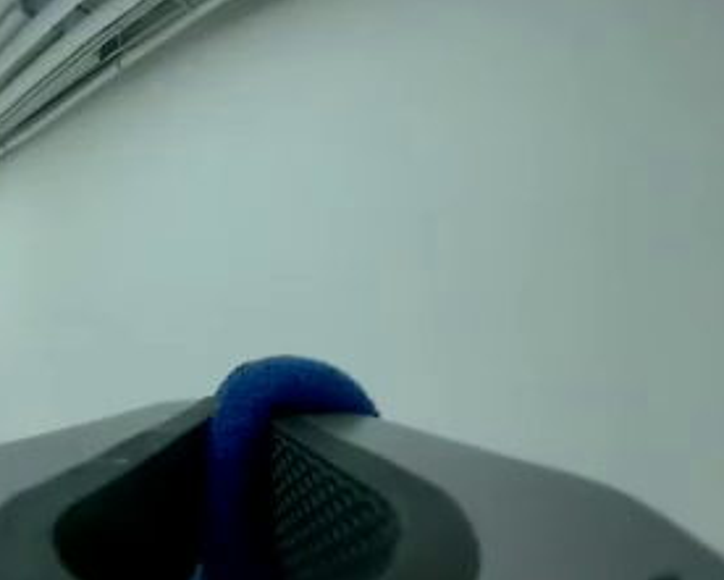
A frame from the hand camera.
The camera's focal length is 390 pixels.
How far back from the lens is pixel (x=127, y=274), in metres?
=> ~1.300 metres
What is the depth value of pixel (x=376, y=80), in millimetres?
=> ~1041 millimetres
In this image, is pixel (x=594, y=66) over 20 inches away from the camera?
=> yes
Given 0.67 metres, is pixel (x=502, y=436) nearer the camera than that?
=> no
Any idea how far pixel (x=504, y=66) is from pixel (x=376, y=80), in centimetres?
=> ~34.7 centimetres
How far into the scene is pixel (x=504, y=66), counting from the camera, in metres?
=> ~0.929 metres
